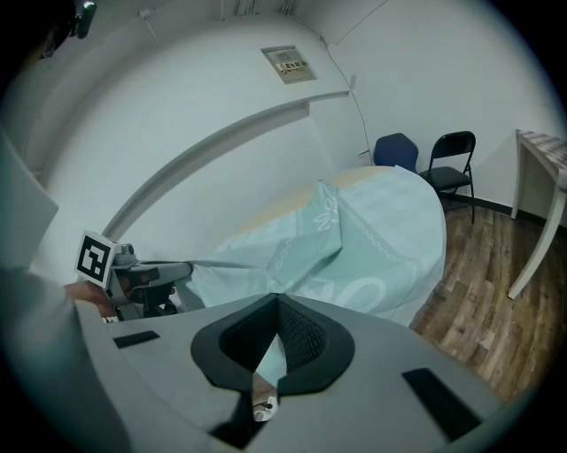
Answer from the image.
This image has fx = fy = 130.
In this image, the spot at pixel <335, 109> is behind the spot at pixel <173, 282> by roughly 97.0cm.
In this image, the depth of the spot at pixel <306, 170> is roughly 134.7cm.
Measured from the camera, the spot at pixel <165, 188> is 96.6cm away.
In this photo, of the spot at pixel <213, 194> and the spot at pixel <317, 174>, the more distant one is the spot at pixel <317, 174>.
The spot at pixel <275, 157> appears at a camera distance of 121.7cm.
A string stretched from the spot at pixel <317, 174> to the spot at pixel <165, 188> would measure 153.5cm.
